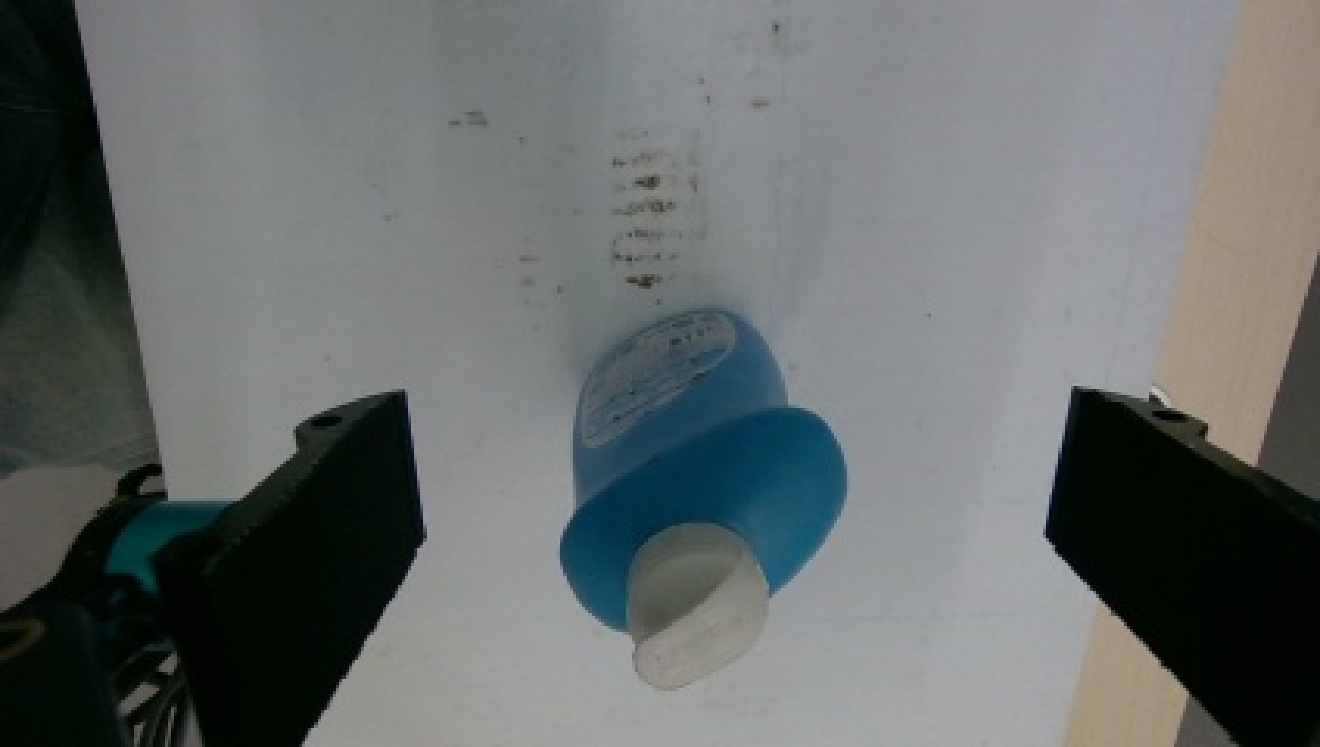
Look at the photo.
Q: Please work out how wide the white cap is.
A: I'd say 31 millimeters.
